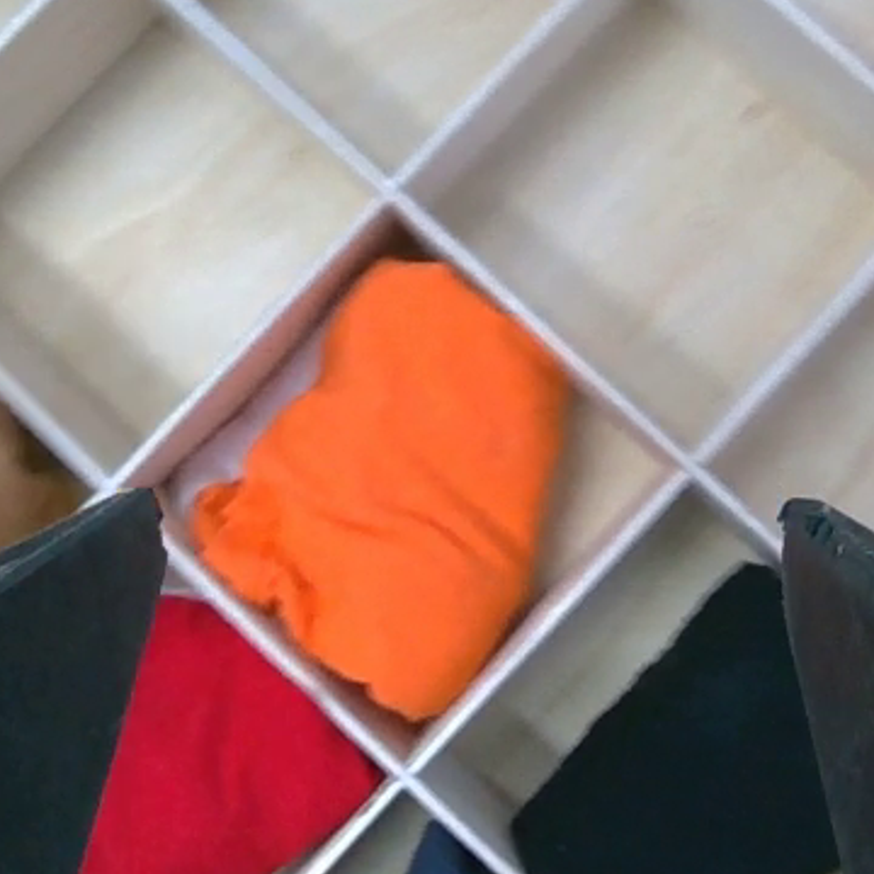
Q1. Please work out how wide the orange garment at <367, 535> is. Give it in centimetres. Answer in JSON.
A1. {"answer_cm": 8.1}

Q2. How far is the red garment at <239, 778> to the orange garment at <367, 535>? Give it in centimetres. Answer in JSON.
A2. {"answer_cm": 6.9}

